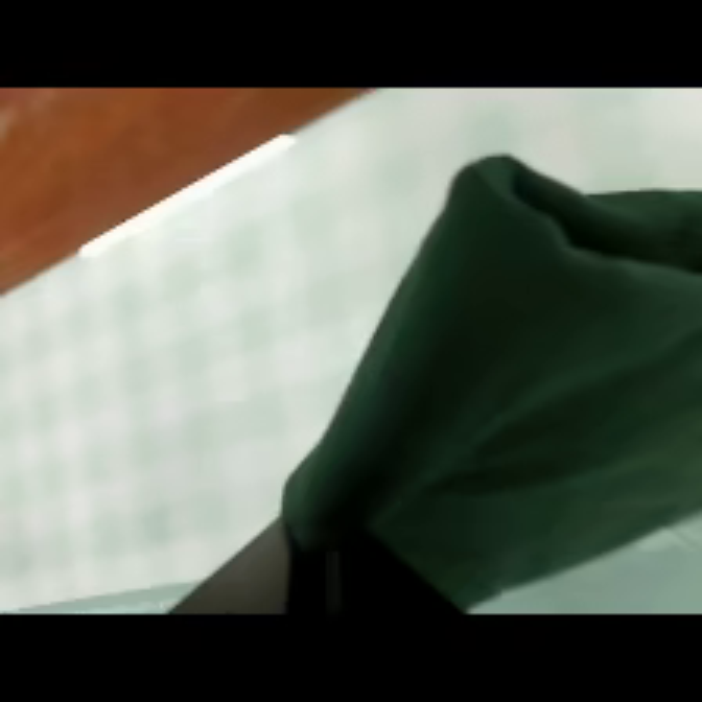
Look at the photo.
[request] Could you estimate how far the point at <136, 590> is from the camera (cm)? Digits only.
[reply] 73.3
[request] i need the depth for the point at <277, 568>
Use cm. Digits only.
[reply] 15.2
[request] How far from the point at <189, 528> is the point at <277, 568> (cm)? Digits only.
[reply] 56.0
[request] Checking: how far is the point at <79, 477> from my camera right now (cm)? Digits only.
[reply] 78.3
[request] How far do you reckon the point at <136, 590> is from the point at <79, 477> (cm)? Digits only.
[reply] 14.0
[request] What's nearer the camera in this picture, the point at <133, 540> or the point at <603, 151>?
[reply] point at <603, 151>
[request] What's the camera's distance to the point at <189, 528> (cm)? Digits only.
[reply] 69.3
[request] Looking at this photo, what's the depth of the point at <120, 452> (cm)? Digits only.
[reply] 74.7
